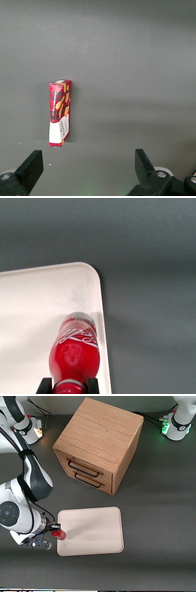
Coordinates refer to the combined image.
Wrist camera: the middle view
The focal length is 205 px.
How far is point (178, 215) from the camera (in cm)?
31.7
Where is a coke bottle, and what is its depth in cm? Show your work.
Position in the image: (74, 349)
Edges: (50, 371), (97, 371)
Size in the image = 97 - 50 = 47 px
Actual size ~ 4.3 cm
Depth = focal length * actual size / size in the image = 205 * 4.3 / 47 = 18.8 cm
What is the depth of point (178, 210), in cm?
31.5
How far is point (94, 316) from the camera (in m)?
0.350
